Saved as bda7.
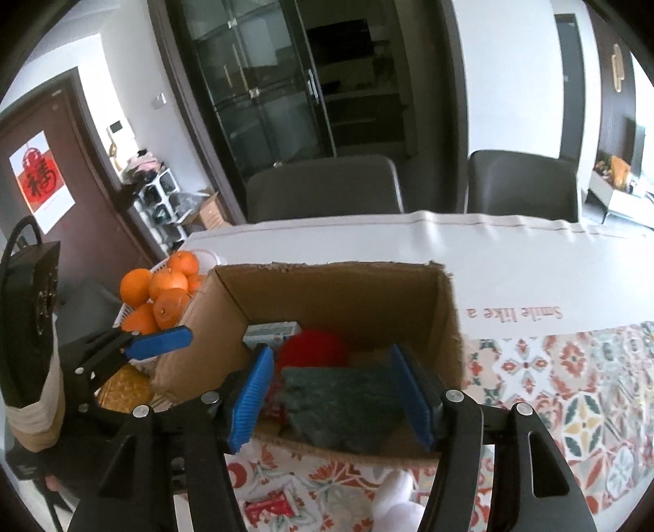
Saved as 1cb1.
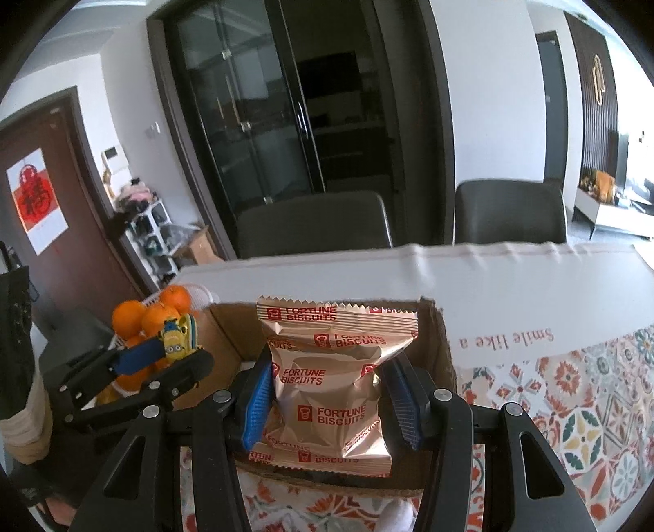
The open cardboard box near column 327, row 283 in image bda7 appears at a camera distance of 0.226 meters.
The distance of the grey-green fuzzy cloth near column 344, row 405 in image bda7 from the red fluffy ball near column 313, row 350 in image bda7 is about 0.064 meters.
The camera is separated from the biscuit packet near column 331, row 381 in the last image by 0.091 meters.
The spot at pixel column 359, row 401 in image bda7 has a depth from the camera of 0.221 meters.
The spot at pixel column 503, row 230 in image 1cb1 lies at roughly 0.504 meters from the camera.
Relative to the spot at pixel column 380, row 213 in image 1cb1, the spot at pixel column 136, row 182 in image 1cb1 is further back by 0.826 meters.
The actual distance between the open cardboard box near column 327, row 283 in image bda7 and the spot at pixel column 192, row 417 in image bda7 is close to 0.174 meters.
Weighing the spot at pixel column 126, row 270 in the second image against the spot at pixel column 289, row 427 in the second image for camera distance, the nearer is the spot at pixel column 289, row 427 in the second image.
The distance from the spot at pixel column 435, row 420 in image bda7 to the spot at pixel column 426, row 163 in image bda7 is 1.588 meters.
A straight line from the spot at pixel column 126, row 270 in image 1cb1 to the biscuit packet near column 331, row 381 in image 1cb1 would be 2.136 meters long.
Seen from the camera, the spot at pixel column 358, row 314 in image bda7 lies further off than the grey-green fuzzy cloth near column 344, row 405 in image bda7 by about 0.041 meters.
